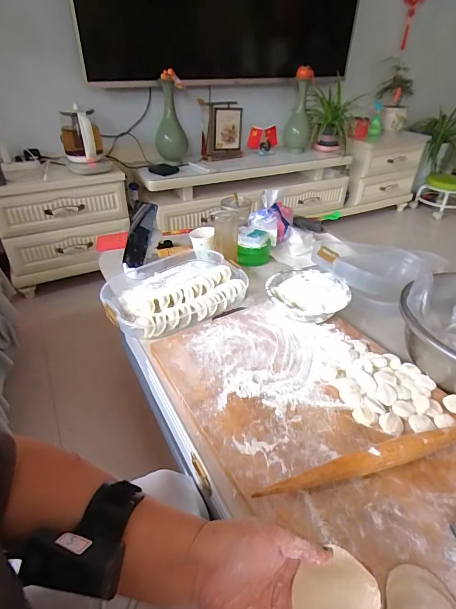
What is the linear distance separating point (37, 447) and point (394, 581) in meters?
0.378

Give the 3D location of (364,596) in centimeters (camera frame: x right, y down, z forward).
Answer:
(10.6, 22.7, 27.7)

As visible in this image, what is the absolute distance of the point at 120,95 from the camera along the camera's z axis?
5.234ft

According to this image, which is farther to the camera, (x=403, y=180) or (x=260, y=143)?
(x=403, y=180)

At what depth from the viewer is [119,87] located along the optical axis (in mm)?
1570

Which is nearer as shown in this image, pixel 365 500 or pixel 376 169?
pixel 365 500

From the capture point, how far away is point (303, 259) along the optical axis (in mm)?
987

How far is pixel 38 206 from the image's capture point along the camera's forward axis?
1.412 m

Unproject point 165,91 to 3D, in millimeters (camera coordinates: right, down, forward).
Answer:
(-281, -960, 1607)

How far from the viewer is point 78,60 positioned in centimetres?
148.9

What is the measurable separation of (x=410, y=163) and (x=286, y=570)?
8.385 ft

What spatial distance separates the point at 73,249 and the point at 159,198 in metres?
0.458

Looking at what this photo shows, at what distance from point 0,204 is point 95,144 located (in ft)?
1.476

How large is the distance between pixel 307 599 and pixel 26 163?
1.740 m

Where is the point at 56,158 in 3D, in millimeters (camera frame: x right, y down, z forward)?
(-742, -629, 1537)

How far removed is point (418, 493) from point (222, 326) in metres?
0.400

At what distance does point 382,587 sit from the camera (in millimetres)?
365

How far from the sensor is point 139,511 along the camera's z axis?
0.953 feet

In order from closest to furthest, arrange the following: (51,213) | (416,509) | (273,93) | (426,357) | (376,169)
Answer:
(416,509) < (426,357) < (51,213) < (273,93) < (376,169)

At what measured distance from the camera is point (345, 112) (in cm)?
194.4

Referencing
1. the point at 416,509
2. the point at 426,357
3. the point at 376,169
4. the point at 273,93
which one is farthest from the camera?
the point at 376,169

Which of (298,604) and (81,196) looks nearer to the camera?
(298,604)

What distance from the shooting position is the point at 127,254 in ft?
2.897
